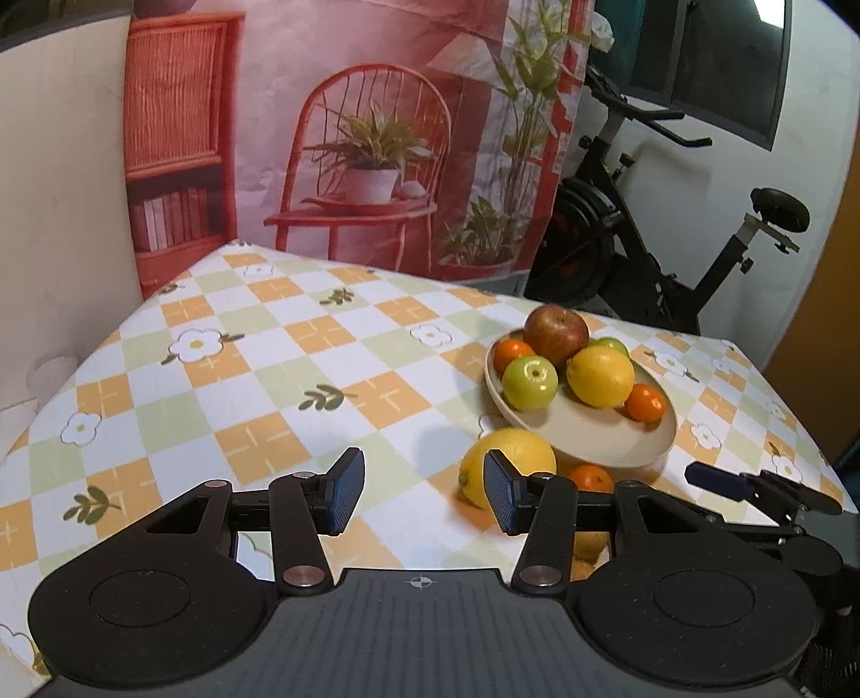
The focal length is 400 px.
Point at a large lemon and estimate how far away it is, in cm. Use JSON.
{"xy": [601, 376], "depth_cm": 33.1}
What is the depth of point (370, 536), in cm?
23.0
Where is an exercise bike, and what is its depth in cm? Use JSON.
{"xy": [578, 265], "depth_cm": 136.1}
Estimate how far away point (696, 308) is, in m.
1.054
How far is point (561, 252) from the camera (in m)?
1.385
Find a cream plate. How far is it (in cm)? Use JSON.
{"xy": [601, 437], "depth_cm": 32.8}
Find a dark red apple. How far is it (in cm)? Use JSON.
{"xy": [557, 333], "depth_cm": 36.2}
